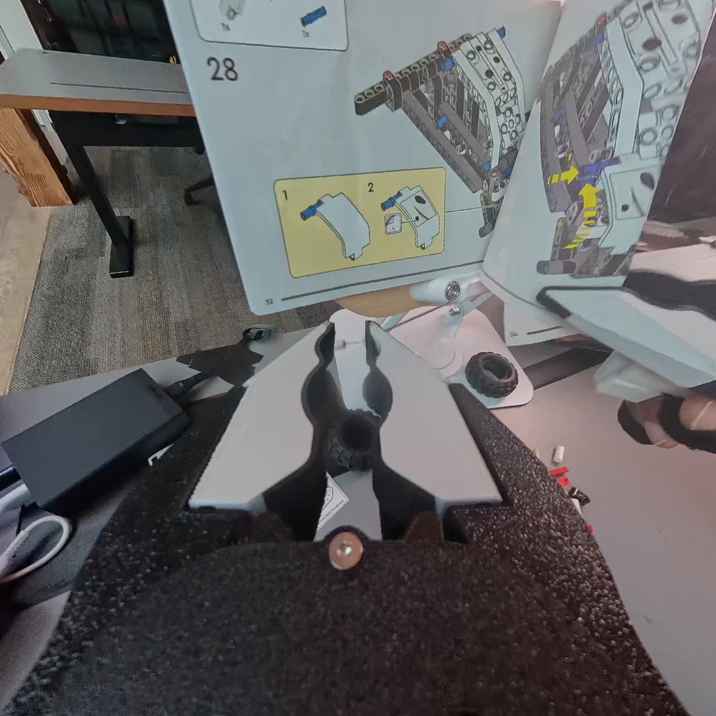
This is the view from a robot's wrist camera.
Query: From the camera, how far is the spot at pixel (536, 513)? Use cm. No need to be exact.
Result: 6 centimetres
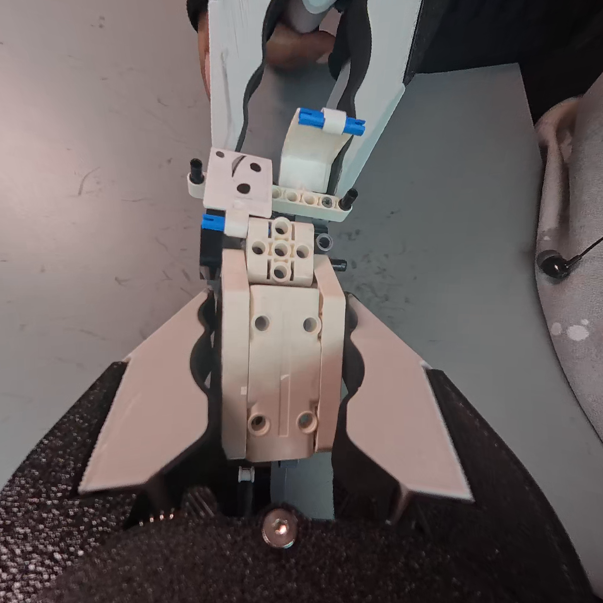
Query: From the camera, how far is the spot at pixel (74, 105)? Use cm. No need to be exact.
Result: 20 centimetres
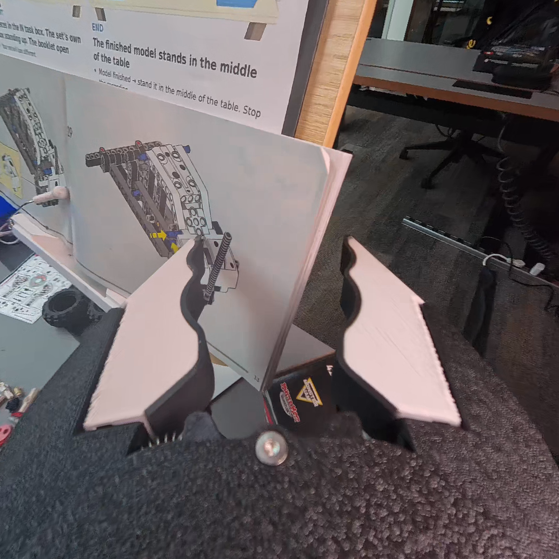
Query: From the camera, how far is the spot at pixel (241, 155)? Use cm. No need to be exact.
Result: 13 centimetres
